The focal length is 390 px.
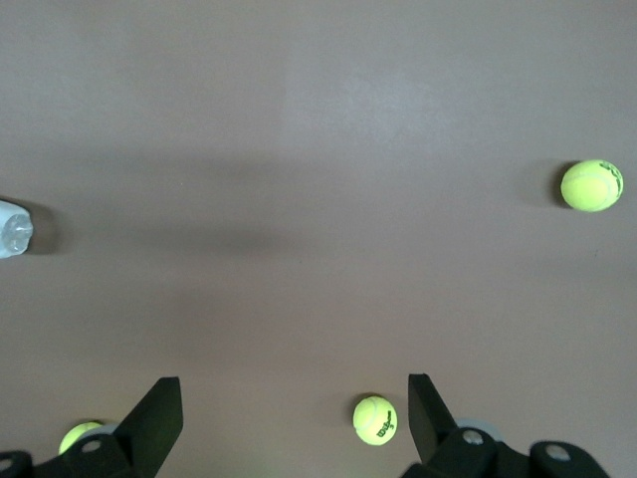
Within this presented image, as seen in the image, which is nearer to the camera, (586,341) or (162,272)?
(162,272)

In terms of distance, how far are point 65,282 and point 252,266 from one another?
27.8 centimetres

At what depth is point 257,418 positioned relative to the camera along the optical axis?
63.1 cm

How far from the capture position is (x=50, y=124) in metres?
0.501

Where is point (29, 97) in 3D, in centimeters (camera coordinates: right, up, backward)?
(-37.5, 18.5, -49.1)

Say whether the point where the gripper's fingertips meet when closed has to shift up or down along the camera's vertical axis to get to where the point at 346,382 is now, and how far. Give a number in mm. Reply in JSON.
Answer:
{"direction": "down", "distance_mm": 167}

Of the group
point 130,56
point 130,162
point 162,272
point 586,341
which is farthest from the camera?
point 586,341

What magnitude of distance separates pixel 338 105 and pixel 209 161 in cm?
18.7

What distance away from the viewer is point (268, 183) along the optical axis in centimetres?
52.5

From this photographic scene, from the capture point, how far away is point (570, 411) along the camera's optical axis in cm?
63.4

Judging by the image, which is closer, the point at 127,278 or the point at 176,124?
the point at 176,124

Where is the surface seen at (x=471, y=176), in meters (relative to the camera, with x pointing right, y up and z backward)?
(0.206, 0.087, -0.525)

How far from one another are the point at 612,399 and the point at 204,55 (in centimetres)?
81.0

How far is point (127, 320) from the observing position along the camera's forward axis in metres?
0.580

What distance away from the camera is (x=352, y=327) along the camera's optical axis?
1.924 feet

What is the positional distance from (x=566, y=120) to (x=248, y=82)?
42.1 cm

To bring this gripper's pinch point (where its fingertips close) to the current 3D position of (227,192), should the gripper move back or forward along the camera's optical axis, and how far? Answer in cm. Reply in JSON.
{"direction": "forward", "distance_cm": 36.5}

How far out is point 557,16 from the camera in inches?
18.52

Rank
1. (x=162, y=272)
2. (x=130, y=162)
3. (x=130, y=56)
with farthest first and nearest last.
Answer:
(x=162, y=272) > (x=130, y=162) > (x=130, y=56)

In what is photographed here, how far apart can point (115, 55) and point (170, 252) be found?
0.263 metres

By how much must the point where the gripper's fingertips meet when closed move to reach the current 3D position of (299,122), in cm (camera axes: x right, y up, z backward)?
(-1.8, 21.4, -34.0)

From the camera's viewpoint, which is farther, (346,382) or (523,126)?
(346,382)

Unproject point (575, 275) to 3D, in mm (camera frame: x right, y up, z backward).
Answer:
(378, -52, -566)

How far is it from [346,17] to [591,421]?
2.413ft

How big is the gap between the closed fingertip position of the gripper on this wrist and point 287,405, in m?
0.508

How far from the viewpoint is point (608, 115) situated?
503 millimetres

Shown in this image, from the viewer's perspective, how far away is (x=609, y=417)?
63.7 centimetres
